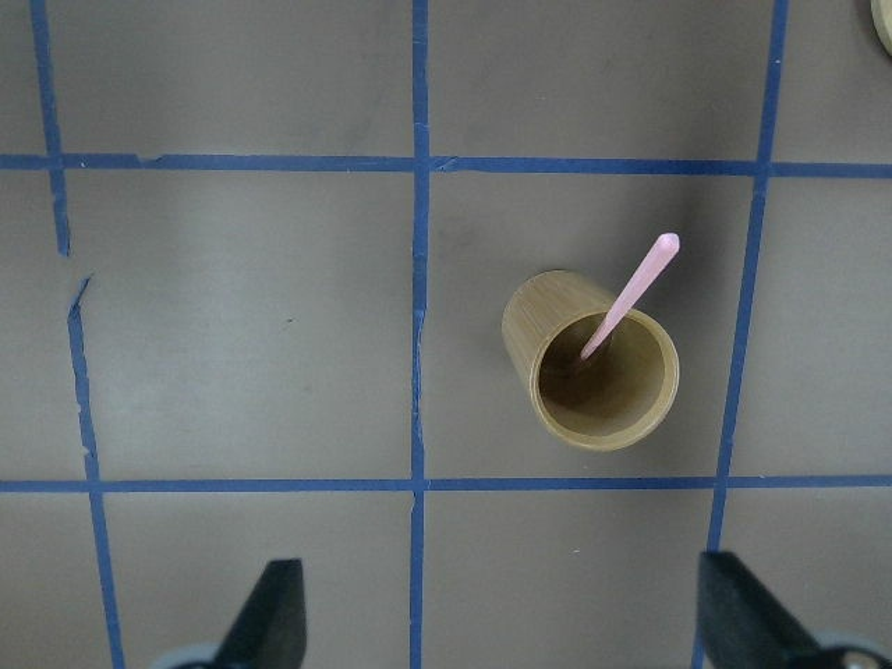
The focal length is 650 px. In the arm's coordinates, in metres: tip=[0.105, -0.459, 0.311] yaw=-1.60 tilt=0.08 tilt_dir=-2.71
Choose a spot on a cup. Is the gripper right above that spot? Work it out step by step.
Cup: pixel (602, 404)
Going straight down, the gripper lands at: (450, 336)
Gap right in the image ≈ 0.090 m
Gap up in the image ≈ -0.030 m
Image right, in the arm's axes = (cos(yaw), sin(yaw)) = (cos(-1.60), sin(-1.60)) = (-0.029, -1.000)
Image up, in the arm's axes = (-sin(yaw), cos(yaw)) = (1.000, -0.029)
Move = gap right * image right + gap up * image up = 0.090 * (-0.029, -1.000) + (-0.030) * (1.000, -0.029) = (-0.033, -0.089) m
Goal = tip + move = (0.105, -0.459) + (-0.033, -0.089) = (0.072, -0.548) m
Distance to move = sqrt((-0.033)^2 + (-0.089)^2) = 0.095 m
Lined up (within 0.02 m)? 0.095 >= 0.02, so no
